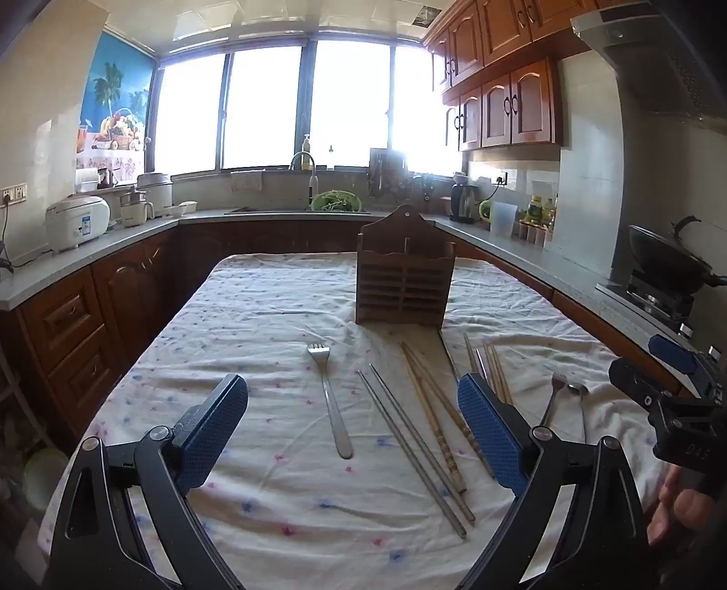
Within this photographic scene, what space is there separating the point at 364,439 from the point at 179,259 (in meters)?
1.56

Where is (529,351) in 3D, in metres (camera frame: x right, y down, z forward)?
(0.284, 0.085, 0.371)

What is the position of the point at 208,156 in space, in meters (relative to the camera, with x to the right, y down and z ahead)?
(-1.125, -1.131, 1.833)

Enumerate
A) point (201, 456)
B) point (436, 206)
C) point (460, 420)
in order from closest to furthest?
point (201, 456) → point (460, 420) → point (436, 206)

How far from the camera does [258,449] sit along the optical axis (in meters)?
0.21

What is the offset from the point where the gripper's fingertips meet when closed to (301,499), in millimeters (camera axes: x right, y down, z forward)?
(-36, 118, 39)

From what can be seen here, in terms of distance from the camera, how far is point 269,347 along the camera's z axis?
36.3cm

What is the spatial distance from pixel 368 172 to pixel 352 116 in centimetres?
62.0

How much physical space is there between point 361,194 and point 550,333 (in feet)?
5.48

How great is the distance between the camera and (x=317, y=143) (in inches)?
73.26

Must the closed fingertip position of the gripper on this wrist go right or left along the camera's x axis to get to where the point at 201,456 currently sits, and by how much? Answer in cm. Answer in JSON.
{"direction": "left", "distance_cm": 4.5}

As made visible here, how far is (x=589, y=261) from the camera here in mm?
729

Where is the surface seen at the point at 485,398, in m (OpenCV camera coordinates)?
(0.048, 0.036, 0.087)

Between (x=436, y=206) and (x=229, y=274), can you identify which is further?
(x=436, y=206)

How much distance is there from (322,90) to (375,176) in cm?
90.7

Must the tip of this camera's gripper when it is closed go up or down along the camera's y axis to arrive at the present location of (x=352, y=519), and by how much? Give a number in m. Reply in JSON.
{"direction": "down", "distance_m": 0.125}

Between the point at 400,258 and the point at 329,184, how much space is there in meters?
1.63

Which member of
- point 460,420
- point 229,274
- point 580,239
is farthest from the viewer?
point 580,239

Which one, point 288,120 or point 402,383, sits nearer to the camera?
point 402,383

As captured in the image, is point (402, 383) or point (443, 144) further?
point (443, 144)

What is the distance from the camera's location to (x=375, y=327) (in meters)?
0.43

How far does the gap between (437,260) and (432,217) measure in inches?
52.39

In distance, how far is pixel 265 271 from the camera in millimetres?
665

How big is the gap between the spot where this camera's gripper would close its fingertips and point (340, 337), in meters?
0.27

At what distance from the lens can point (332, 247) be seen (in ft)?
4.82

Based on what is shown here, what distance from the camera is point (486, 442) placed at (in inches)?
3.09

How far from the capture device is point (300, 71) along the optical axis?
64.65 inches
